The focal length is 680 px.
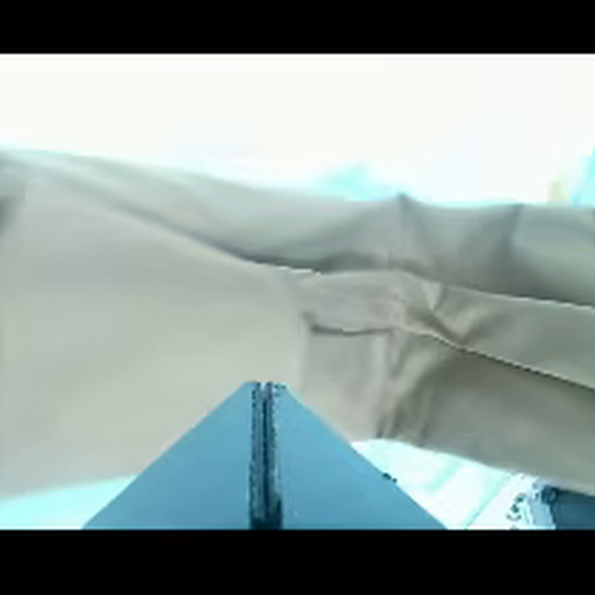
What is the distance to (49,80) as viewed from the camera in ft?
1.043

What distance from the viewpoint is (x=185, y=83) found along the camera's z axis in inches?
14.24

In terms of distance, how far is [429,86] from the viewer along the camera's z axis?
472 mm

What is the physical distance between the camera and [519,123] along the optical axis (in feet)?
1.749

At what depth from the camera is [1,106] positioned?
0.306 metres

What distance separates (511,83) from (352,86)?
0.526 feet

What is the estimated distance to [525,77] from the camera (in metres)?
0.532

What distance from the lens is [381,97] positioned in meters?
0.446

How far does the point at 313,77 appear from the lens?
0.412 meters

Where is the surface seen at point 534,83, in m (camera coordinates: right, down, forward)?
(0.184, -0.167, 0.538)

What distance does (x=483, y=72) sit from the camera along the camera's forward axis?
0.502 metres

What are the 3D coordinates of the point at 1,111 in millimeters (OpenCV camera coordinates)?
(-134, -84, 306)

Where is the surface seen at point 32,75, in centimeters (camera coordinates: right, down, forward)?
(-12.3, -10.3, 31.2)
